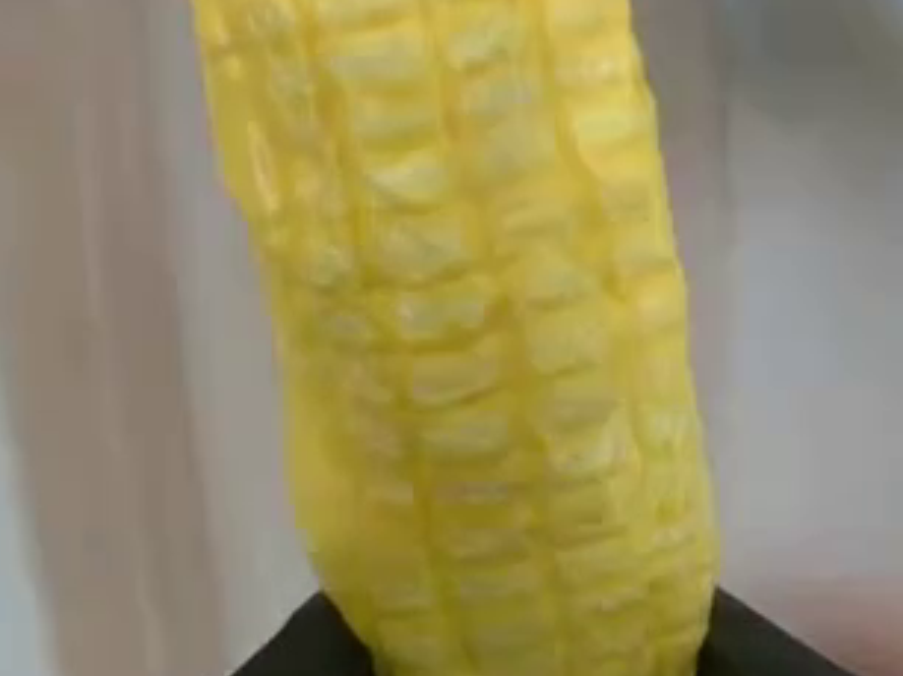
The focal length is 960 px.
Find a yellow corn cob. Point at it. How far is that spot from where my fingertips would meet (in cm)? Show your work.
Where the fingertips would meet: pixel (515, 621), depth ≈ 10.9 cm
Yellow corn cob: pixel (423, 66), depth ≈ 6.9 cm
Ahead = object depth - fingertip depth = 6.9 - 10.9 = -4.0 cm
Right of the fingertips ≈ -1.0 cm
Down from the fingertips ≈ -4.7 cm
Total distance = sqrt(ahead^2 + right^2 + down^2) = sqrt((-4.0)^2 + (-1.0)^2 + (-4.7)^2) = 6.3 cm
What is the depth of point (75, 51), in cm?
16.1
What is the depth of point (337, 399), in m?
0.076
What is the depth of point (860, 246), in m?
0.162
